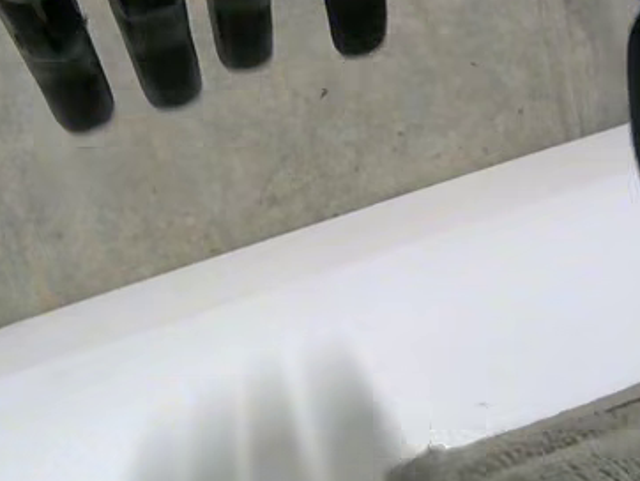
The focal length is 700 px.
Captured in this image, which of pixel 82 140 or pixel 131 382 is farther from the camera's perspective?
pixel 82 140

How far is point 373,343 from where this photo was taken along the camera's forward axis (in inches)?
12.63

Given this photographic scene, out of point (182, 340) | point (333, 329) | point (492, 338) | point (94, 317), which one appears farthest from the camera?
point (94, 317)

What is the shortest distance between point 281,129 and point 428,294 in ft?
0.87

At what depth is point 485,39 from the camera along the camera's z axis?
1.920 feet

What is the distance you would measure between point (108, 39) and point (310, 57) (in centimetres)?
15.3

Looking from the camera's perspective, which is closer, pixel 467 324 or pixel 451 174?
pixel 467 324

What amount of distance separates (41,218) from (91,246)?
1.68 inches

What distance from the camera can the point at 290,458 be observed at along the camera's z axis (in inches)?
9.72

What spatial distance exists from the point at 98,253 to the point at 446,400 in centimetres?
40.6

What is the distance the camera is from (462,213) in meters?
0.49

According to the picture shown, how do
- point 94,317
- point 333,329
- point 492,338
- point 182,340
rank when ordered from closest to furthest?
point 492,338 → point 333,329 → point 182,340 → point 94,317

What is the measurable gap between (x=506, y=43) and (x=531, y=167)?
0.360 ft

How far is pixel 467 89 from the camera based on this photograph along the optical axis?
1.941ft

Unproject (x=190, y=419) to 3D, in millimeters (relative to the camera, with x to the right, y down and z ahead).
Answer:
(-57, 79, 305)

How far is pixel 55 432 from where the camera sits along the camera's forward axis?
0.34 meters

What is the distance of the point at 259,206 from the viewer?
59.0 centimetres

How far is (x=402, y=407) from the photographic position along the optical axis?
0.26 m

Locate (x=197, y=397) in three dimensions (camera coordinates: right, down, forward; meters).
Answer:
(-0.057, 0.074, 0.326)

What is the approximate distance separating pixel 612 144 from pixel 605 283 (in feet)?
0.95

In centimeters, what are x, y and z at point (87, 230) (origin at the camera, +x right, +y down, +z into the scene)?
(-18.6, -0.7, 57.7)

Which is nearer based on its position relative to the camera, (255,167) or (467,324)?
(467,324)

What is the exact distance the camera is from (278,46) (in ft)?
1.86
